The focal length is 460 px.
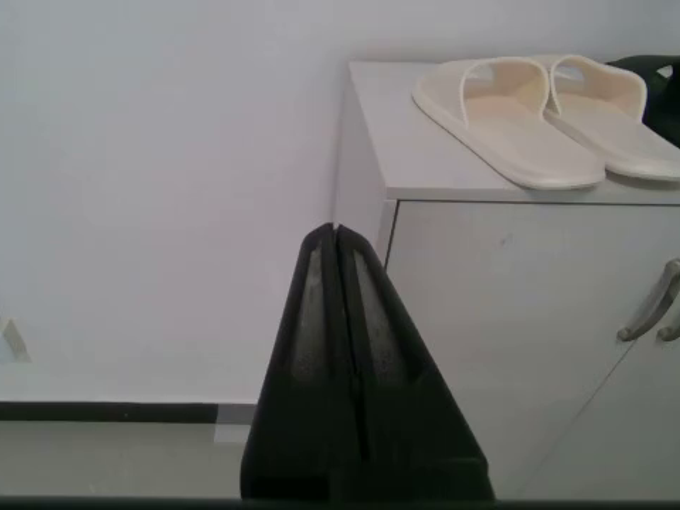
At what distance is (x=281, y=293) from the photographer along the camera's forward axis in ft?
2.024

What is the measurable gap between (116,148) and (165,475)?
53.8 cm

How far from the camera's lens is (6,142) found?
0.455 meters

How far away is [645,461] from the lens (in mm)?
527

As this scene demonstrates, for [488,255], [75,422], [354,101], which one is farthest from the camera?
[75,422]

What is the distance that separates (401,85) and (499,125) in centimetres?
11.5

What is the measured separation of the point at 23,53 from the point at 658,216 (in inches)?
20.93

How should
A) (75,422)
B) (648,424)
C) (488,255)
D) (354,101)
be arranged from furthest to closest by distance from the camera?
1. (75,422)
2. (648,424)
3. (354,101)
4. (488,255)

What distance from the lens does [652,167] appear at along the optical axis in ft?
0.901

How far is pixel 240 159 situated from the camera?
49.9 centimetres

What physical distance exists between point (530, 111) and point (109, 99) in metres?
0.383

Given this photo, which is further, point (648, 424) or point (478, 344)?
point (648, 424)

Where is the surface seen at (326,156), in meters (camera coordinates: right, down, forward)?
(-0.016, -0.107, 0.505)

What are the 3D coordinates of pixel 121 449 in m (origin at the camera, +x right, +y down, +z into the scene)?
(-0.367, 0.328, 0.736)

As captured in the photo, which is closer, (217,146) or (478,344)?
(478,344)

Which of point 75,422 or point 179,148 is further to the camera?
point 75,422

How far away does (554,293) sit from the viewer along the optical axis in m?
0.332

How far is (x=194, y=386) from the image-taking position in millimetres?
732

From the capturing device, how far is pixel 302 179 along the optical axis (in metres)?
0.519

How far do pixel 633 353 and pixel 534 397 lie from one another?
0.280 feet

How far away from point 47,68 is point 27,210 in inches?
6.89

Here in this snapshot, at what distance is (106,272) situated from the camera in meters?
0.572

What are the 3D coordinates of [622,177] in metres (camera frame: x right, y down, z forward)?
(0.168, -0.046, 0.291)
